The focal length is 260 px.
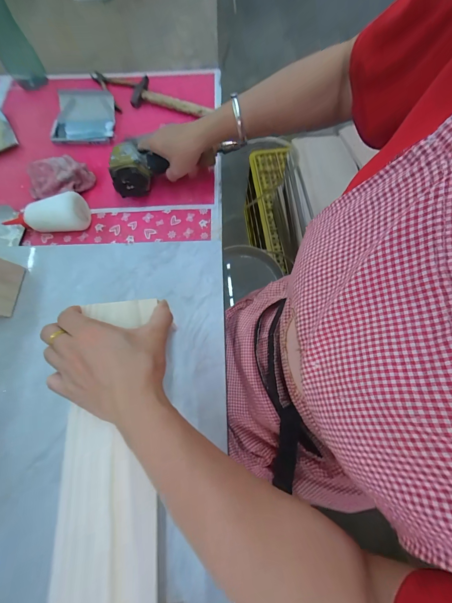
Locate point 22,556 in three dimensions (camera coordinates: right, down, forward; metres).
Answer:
(-0.244, 0.305, 0.307)

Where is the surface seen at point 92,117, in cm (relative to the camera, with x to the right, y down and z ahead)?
(-29.7, -40.9, 56.9)

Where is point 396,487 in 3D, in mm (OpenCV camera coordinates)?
(97, 106, 146)

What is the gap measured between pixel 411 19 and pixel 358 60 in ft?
0.226

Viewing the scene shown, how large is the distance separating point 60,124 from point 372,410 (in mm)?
772

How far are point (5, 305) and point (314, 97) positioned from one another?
1.777 ft

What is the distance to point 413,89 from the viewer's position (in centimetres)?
22.0

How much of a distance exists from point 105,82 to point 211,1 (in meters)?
0.622

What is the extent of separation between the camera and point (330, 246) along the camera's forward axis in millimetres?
212

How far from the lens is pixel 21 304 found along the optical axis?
0.419m

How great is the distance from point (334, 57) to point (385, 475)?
0.418 m

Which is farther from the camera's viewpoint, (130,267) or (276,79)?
(130,267)

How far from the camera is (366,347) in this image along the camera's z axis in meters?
0.167

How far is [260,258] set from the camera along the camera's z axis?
34.20 inches

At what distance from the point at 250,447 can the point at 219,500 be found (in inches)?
8.72

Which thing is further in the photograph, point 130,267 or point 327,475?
point 130,267

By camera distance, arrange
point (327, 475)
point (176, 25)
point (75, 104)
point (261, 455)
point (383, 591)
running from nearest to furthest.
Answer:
point (383, 591) < point (327, 475) < point (261, 455) < point (75, 104) < point (176, 25)

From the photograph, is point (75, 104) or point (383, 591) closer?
point (383, 591)

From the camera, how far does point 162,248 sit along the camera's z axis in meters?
0.460

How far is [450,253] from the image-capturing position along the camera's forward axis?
0.142 meters

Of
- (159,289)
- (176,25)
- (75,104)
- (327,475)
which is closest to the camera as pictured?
(327,475)

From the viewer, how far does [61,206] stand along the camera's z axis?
450 mm

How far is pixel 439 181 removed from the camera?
15.1 centimetres
